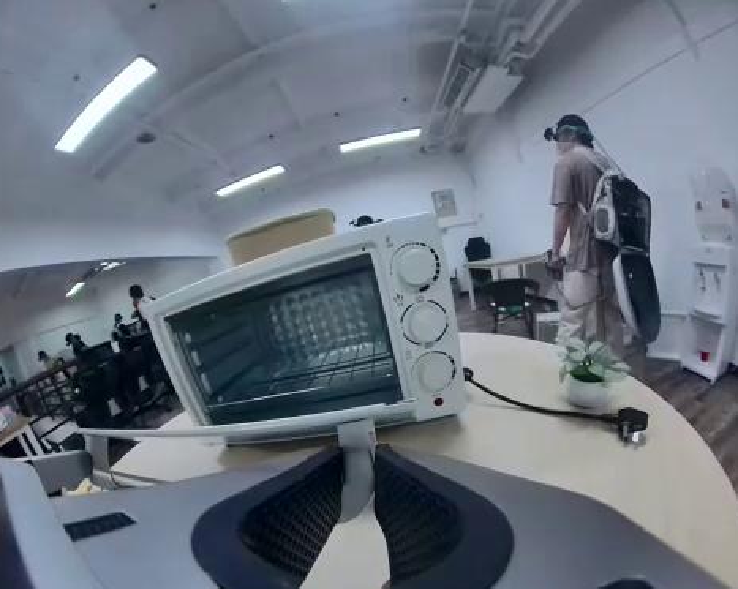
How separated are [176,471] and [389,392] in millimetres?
402

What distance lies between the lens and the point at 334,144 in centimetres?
376.1

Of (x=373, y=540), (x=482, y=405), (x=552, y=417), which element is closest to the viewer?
(x=373, y=540)

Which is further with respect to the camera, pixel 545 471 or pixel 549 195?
pixel 549 195

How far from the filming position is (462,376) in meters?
0.268

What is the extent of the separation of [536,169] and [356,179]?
291.8 cm

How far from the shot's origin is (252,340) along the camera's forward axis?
0.495 m

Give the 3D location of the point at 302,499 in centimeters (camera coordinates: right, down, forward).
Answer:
(-2.4, 7.4, 6.6)

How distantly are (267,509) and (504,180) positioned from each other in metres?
4.219

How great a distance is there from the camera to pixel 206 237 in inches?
163.55

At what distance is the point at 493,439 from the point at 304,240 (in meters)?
0.348

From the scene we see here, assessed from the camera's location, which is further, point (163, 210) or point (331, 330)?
point (163, 210)

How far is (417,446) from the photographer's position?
0.853 feet

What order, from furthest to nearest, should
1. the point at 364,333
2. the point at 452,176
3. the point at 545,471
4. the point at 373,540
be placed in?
the point at 452,176 > the point at 364,333 > the point at 545,471 > the point at 373,540

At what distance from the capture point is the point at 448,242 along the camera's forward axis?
4425 millimetres

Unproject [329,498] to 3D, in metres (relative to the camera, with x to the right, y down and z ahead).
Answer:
(-0.017, 0.088, 0.081)

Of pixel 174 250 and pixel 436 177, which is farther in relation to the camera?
pixel 436 177

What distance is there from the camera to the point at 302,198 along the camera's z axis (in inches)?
169.68

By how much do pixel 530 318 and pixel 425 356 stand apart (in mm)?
2204

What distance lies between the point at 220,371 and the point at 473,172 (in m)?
4.974

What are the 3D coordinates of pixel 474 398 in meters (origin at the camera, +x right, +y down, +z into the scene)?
(0.164, 0.156, 0.326)

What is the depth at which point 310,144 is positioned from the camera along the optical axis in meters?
3.594

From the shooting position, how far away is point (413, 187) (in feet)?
14.030
